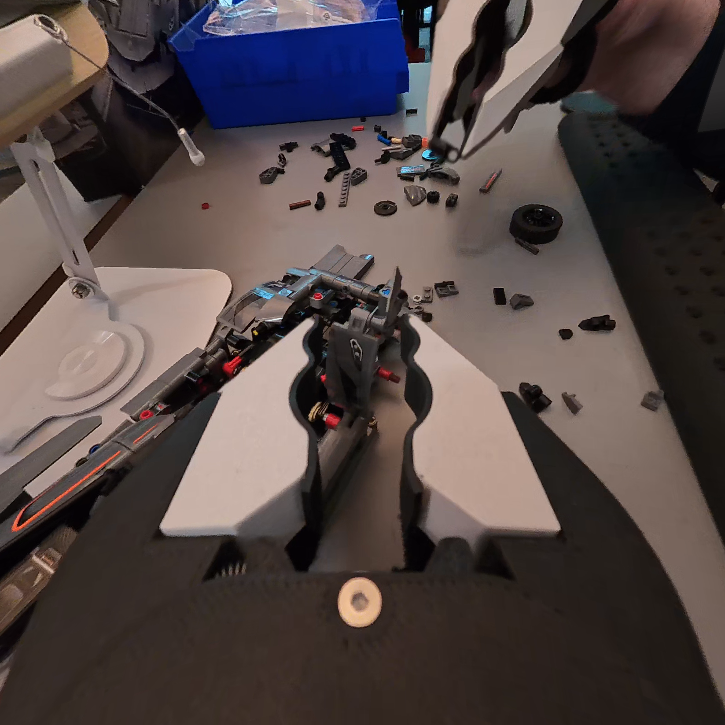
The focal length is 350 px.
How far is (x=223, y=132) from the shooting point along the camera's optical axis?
0.504 m

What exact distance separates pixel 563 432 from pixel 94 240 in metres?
0.475

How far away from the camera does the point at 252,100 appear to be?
0.474 meters

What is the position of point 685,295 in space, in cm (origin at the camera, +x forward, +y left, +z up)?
(25.1, -22.9, 4.8)

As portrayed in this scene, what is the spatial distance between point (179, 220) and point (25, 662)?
0.420 metres

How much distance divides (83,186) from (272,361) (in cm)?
46.9

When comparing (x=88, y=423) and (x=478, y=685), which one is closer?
(x=478, y=685)

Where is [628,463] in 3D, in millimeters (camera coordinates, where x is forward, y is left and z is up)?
(209, -156, -59)

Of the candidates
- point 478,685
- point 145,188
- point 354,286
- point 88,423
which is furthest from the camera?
point 145,188

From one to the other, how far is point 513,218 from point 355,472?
26.8 centimetres

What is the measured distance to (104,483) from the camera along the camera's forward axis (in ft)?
0.454

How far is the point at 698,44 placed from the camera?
238mm

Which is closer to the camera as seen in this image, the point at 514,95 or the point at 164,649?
the point at 164,649

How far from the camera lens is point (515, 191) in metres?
0.370

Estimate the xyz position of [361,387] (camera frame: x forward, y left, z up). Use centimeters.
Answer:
(17.7, 0.1, -1.2)

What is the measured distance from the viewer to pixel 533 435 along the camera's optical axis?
8.1 centimetres

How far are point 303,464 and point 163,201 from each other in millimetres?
453

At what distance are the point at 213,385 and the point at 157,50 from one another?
0.480 m

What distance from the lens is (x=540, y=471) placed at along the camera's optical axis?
0.073 metres

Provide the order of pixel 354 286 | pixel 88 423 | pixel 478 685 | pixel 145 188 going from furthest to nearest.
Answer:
1. pixel 145 188
2. pixel 354 286
3. pixel 88 423
4. pixel 478 685

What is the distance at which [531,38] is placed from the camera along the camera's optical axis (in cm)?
17.4

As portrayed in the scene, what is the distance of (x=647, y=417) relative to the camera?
0.224m

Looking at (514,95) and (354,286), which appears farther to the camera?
(354,286)
